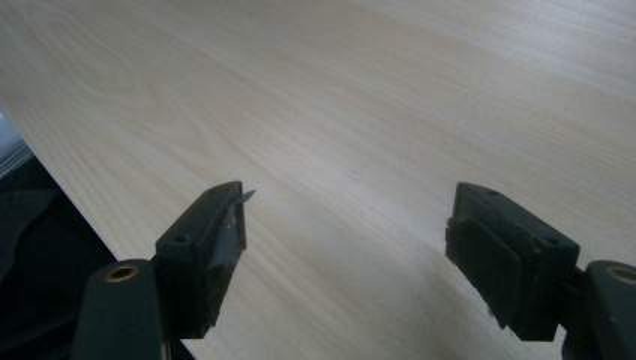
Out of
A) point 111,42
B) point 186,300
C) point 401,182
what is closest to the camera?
point 186,300

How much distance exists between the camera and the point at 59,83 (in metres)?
0.217

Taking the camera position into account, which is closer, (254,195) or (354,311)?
(354,311)

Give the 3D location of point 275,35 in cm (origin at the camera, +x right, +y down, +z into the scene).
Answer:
(-2.6, -9.0, 20.3)

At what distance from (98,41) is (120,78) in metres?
0.052

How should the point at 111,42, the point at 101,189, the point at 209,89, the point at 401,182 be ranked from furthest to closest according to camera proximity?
the point at 111,42 → the point at 209,89 → the point at 101,189 → the point at 401,182

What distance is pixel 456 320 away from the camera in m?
0.116

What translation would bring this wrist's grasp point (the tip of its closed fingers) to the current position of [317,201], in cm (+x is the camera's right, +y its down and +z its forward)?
(-0.9, 0.3, 3.4)

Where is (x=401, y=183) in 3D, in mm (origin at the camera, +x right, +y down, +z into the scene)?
(37, 2, 144)

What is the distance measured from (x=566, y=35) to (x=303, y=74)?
13.7 cm

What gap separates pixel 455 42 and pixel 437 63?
0.059ft

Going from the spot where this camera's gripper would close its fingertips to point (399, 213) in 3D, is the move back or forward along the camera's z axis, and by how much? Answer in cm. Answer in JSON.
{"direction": "forward", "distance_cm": 2.5}

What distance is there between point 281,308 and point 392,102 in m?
0.110

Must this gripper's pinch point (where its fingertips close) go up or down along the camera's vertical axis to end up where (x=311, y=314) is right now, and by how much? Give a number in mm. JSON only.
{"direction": "down", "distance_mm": 45}

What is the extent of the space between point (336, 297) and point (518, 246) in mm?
74

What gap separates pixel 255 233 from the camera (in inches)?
5.69

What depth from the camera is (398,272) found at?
12.7 cm

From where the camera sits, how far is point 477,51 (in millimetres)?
170

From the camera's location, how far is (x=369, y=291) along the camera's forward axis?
126mm

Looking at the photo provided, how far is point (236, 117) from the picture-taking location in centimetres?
17.7

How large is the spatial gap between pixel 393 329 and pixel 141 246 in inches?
4.58

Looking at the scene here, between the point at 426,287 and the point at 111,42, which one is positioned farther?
the point at 111,42

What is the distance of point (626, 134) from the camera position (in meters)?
0.136

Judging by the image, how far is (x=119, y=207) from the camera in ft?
0.534

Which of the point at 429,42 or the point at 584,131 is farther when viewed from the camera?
the point at 429,42

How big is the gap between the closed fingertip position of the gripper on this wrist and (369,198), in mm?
34

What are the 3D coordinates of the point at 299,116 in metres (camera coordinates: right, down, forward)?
(-0.009, -0.033, 0.170)
